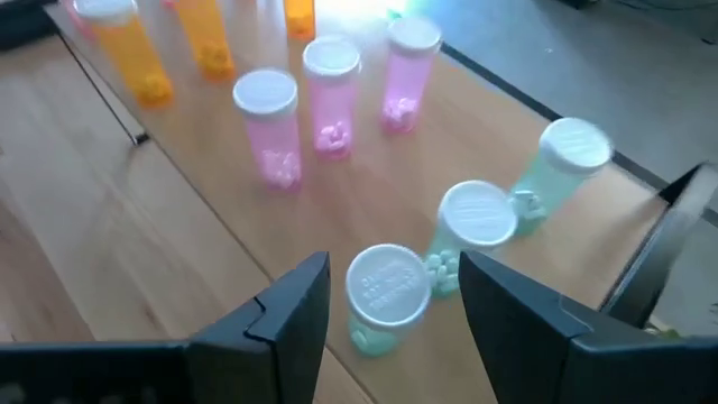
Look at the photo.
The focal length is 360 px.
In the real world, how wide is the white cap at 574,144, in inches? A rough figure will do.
1 inch
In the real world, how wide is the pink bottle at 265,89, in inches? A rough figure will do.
1 inch
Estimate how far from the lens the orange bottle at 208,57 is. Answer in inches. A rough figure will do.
9 inches
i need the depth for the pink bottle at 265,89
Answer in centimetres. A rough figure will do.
15 centimetres
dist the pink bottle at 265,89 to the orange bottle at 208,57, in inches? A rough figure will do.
4 inches
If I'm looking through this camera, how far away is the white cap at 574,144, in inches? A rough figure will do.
6 inches
